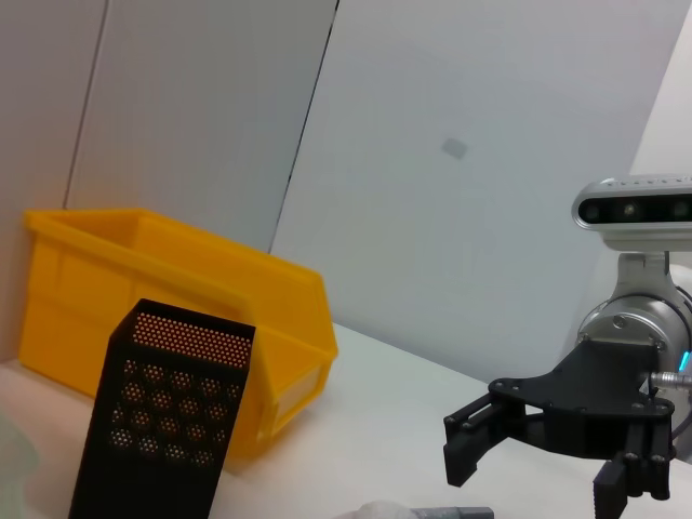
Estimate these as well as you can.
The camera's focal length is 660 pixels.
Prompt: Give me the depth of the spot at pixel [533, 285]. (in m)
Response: It's 0.821 m away.

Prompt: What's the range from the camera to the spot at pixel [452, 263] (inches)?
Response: The depth is 33.2 in.

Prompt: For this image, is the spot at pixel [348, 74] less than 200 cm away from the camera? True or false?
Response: True.

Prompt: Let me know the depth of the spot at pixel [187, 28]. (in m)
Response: I'd say 0.573 m.

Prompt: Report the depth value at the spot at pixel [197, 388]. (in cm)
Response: 33.6 cm from the camera.

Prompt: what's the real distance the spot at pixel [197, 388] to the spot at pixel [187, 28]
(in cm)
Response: It's about 36.1 cm.

